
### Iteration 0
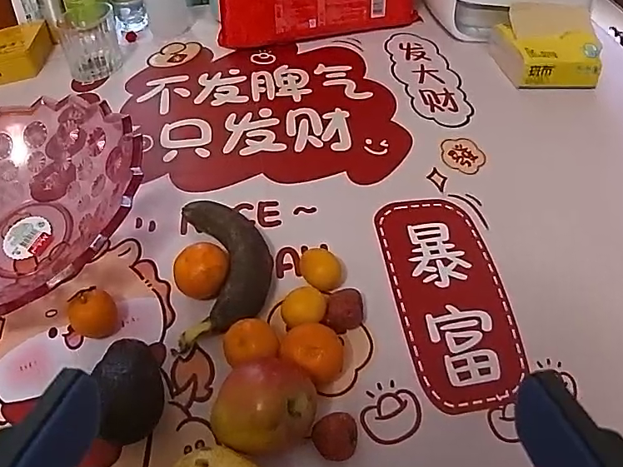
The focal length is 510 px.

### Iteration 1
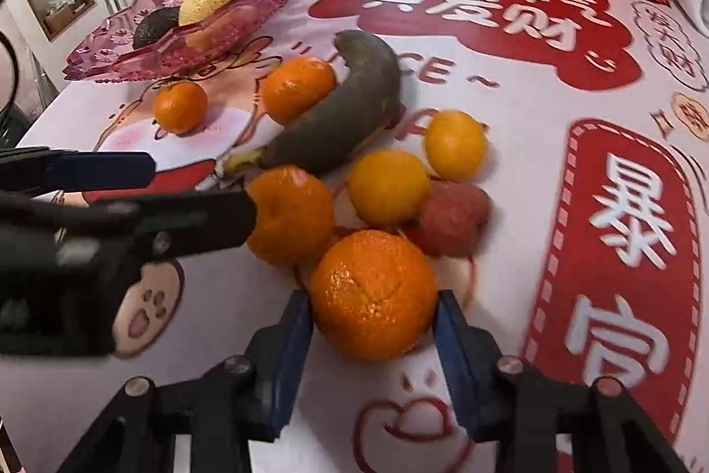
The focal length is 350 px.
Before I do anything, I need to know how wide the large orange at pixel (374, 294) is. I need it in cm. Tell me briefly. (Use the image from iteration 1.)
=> The large orange at pixel (374, 294) measures 4.3 cm across.
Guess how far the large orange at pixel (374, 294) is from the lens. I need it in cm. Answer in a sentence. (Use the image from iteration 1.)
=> Relative to the camera, the large orange at pixel (374, 294) sits at a depth of 10.2 cm.
